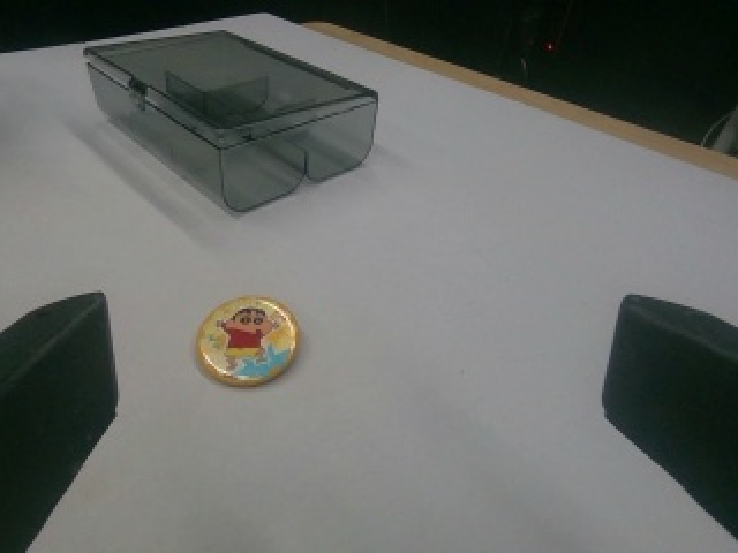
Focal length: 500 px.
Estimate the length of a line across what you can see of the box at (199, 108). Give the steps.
True size ≈ 20.6 cm
Edge pixels: (87, 64), (349, 168)
Size in pixels = √((349 - 87)² + (168 - 64)²) = 282 px
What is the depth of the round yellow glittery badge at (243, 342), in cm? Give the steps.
True size ≈ 4.2 cm
Edge pixels: (197, 342), (296, 342)
Size in pixels = 296 - 197 = 99 px
Depth = focal length × true size / size in pixels = 500 × 4.2 / 99 = 21.2 cm
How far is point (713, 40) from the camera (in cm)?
139.0
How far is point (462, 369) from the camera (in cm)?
21.2
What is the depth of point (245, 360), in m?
0.203
